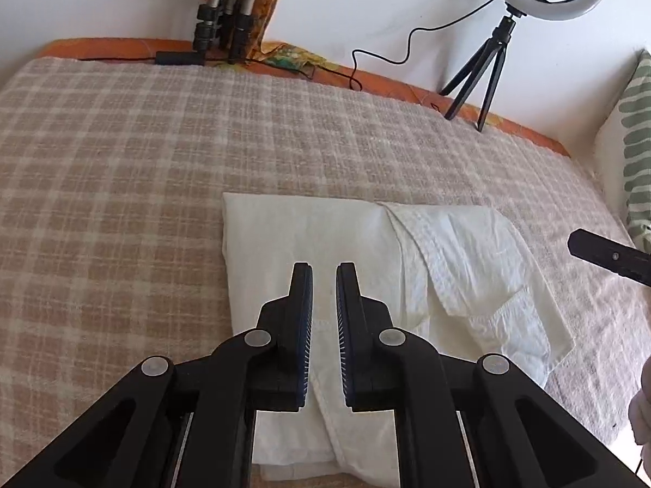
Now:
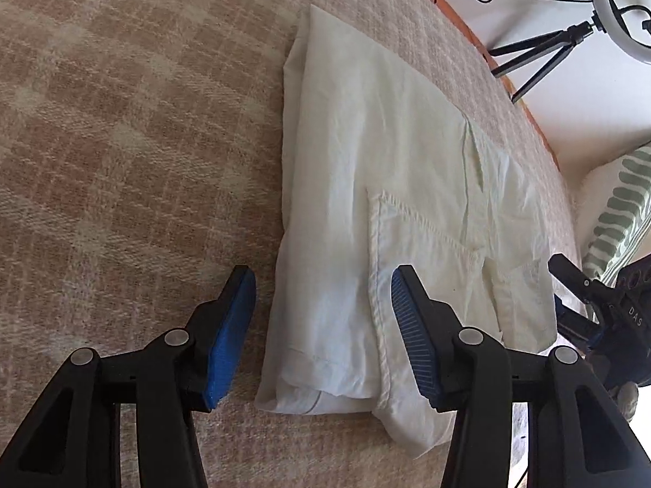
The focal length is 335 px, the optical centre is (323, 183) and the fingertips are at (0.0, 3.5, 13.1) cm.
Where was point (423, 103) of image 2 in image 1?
[335, 224]
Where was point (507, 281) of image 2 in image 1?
[489, 325]
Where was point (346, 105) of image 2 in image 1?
[256, 269]
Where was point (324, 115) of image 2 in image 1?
[238, 290]
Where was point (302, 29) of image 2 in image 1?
[224, 215]
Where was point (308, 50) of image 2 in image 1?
[227, 235]
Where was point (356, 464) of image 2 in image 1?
out of view
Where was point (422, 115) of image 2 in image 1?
[338, 235]
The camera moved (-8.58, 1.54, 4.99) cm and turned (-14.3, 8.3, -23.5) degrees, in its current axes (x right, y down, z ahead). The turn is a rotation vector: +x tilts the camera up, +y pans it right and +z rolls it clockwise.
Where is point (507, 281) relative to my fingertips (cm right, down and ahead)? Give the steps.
Match in image 1: (489, 325)
Lens distortion: too large to triangulate
Depth by eye ≈ 19.4 cm
Right of the camera ≈ 12.5 cm
Down from the camera ≈ 6.6 cm
From the fingertips = (right, down, depth) − fingertips = (12.5, 6.6, 19.4) − (0.0, 3.5, 13.1) = (12.5, 3.1, 6.3) cm
Between the fingers? no
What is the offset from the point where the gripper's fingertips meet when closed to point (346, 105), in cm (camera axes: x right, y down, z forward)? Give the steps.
Match in image 1: (256, 269)
Lens distortion: small
Without the rotation = (256, 269) rotated by (14.3, -8.3, 23.5) degrees = (194, 143)
Disparity in x = 194 − 346 = -152 px
Pixels from centre = 194 − 323 = -129 px
Depth = (focal length × move right − pixels from centre × move ahead) / disparity = (335 × (-8.58) − (-129) × 4.99) / (-152) = (-2874.3 − (-643.71)) / (-152) = -2230.59 / (-152) = 14.7 cm
Right of the camera = (x − centre x) × depth / focal length = (346 − 323) × 14.7 / 335 = 1.0 cm
Down from the camera = (y − centre y) × depth / focal length = (105 − 183) × 14.7 / 335 = -3.4 cm
From the fingertips = (right, down, depth) − fingertips = (1.0, -3.4, 14.7) − (0.0, 3.5, 13.1) = (1.0, -6.9, 1.6) cm
Between the fingers? no
